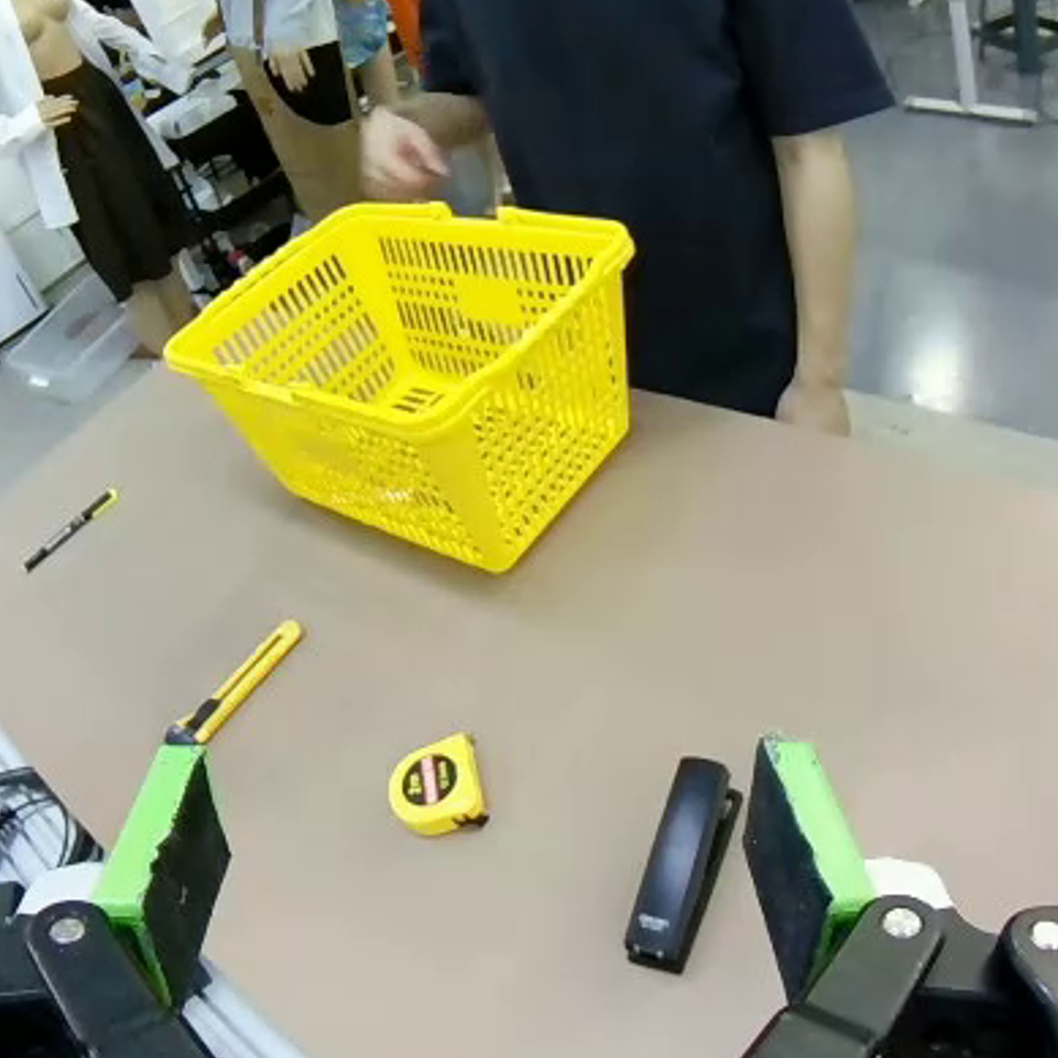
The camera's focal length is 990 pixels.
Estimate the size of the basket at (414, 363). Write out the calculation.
Physical span ≈ 34.2 cm
Edge pixels: (300, 495), (577, 218)
Span in pixels = √((577 - 300)² + (495 - 218)²) = 392 px
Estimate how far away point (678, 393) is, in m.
0.988
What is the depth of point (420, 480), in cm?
70.0
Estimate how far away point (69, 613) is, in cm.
90.9
